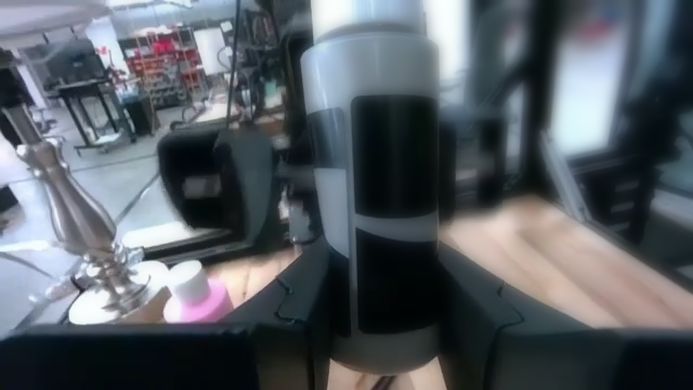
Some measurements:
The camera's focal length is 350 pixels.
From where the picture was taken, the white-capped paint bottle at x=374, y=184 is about 0.08 metres away.
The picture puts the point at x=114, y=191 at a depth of 3.40 metres.
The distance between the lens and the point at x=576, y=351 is 0.04 metres.
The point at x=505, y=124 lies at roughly 0.19 metres from the camera.
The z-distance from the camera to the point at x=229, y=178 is 0.18 metres.
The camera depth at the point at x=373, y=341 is 0.08 metres.
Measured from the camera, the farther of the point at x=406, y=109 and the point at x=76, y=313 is the point at x=76, y=313.
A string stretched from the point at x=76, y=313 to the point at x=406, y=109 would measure 0.55 metres.
